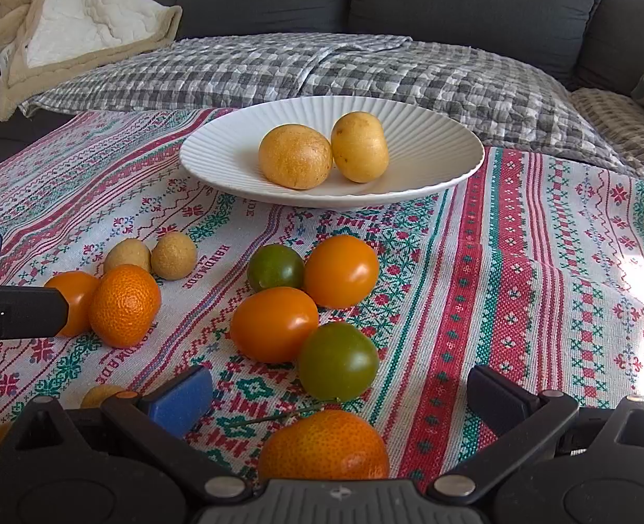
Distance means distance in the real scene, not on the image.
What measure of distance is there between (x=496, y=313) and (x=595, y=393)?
0.062 meters

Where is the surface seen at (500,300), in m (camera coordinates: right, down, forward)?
(0.087, 0.018, 0.176)

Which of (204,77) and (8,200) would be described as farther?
(204,77)

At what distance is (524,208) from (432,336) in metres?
0.145

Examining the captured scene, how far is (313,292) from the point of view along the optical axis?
17.4 centimetres

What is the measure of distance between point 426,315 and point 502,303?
0.040 meters

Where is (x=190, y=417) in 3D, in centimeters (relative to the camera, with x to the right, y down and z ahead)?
(-4.2, 4.8, 11.0)

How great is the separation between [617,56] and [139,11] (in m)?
1.332

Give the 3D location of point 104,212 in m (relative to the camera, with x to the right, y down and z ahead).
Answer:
(-0.158, -0.037, 0.249)

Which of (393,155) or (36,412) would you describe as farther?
(393,155)

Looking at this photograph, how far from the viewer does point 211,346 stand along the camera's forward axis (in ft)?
0.533

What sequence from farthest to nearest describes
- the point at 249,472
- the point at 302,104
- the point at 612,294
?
1. the point at 302,104
2. the point at 612,294
3. the point at 249,472

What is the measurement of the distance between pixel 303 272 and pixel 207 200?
4.99 inches

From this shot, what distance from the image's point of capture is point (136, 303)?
152 millimetres

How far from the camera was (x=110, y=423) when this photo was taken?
74mm

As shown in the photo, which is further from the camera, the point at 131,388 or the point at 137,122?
the point at 137,122

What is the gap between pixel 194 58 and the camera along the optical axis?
50.2 centimetres

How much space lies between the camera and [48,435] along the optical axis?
6.7 centimetres

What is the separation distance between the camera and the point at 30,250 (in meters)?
0.219

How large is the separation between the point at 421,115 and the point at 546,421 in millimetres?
292

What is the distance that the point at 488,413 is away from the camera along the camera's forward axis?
11.0 centimetres

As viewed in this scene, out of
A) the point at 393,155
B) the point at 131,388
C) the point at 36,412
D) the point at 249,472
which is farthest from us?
the point at 393,155

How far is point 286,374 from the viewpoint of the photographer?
0.490 ft
